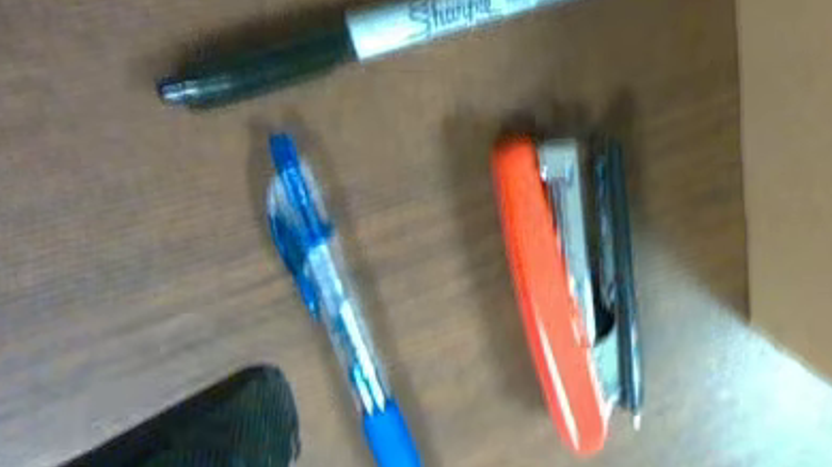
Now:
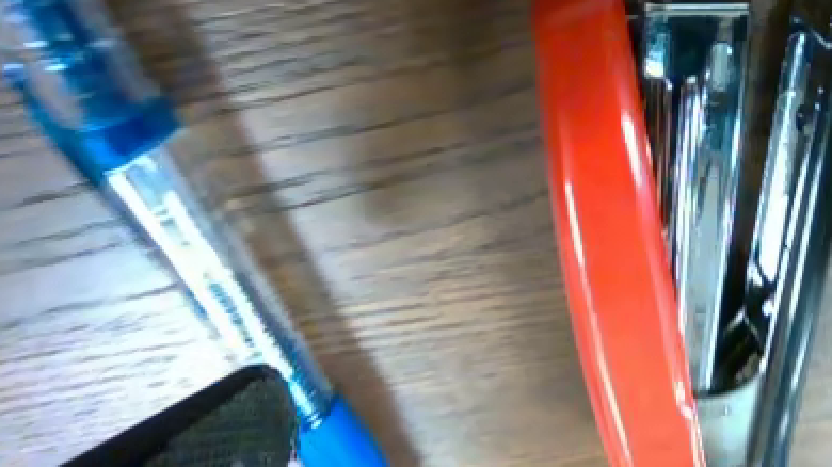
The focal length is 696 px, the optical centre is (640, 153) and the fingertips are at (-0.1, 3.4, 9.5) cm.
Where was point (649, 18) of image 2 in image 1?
[540, 153]
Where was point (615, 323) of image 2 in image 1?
[542, 293]
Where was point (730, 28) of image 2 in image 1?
[570, 156]
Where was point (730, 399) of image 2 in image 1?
[604, 342]
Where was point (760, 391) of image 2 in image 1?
[617, 335]
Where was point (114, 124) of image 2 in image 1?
[313, 232]
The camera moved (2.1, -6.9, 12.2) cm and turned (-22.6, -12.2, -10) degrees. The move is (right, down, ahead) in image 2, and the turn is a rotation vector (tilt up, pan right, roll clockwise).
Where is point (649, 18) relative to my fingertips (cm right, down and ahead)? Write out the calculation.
In image 1: (540, 153)
Lens distortion: small
Without the rotation = (540, 153) rotated by (22.6, 12.2, 10) degrees = (715, -141)
Disparity in y = -141 - 18 = -159 px
Pixels from centre = -141 - 153 = -294 px
Depth = (focal length * move down - pixels from centre * move ahead) / disparity = (696 * (-6.9) - (-294) * 12.2) / (-159) = (-4802.4 - (-3586.8)) / (-159) = -1215.6 / (-159) = 7.6 cm
Right of the camera = (x - centre x) * depth / focal length = (649 - 640) * 7.6 / 696 = 0.1 cm
Down from the camera = (y - centre y) * depth / focal length = (18 - 153) * 7.6 / 696 = -1.5 cm
From the fingertips = (right, down, depth) - fingertips = (0.1, -1.5, 7.6) - (-0.1, 3.4, 9.5) = (0.2, -4.9, -1.9) cm
Between the fingers? no
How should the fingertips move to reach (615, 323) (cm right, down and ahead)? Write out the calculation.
In image 1: (542, 293)
Lens distortion: small
Without the rotation = (542, 293) rotated by (22.6, 12.2, 10) degrees = (694, 9)
Disparity in y = 9 - 323 = -314 px
Pixels from centre = 9 - 153 = -144 px
Depth = (focal length * move down - pixels from centre * move ahead) / disparity = (696 * (-6.9) - (-144) * 12.2) / (-314) = (-4802.4 - (-1756.8)) / (-314) = -3045.6 / (-314) = 9.7 cm
Right of the camera = (x - centre x) * depth / focal length = (615 - 640) * 9.7 / 696 = -0.3 cm
Down from the camera = (y - centre y) * depth / focal length = (323 - 153) * 9.7 / 696 = 2.4 cm
From the fingertips = (right, down, depth) - fingertips = (-0.3, 2.4, 9.7) - (-0.1, 3.4, 9.5) = (-0.2, -1.0, 0.2) cm
Between the fingers? maybe
